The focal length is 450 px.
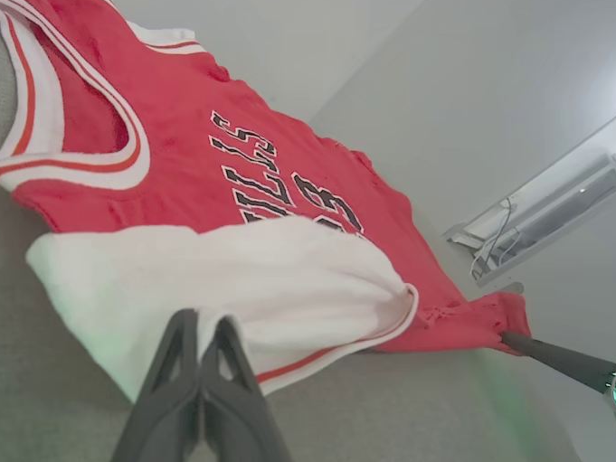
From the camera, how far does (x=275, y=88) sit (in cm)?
69.4

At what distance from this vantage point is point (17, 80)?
17.0cm

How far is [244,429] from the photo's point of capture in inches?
2.69

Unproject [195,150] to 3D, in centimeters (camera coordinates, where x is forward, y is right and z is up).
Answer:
(24.1, -6.2, 4.5)

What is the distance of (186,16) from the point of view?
54.0cm

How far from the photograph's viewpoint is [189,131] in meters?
0.250

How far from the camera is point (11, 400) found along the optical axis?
0.102 meters

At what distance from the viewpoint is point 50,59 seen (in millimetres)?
193

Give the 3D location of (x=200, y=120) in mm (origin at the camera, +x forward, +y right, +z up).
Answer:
(267, -65, 67)

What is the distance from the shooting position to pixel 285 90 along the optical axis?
70.2 cm

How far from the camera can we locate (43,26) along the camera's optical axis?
20.2 centimetres
